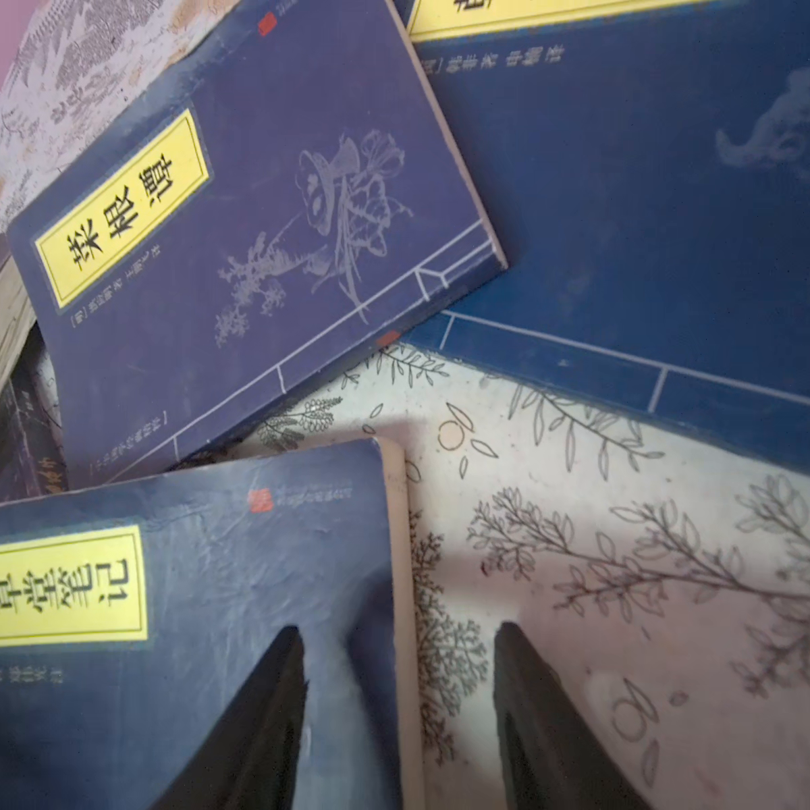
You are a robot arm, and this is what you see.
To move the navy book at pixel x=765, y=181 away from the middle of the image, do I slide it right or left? right
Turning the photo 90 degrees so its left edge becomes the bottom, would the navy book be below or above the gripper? above
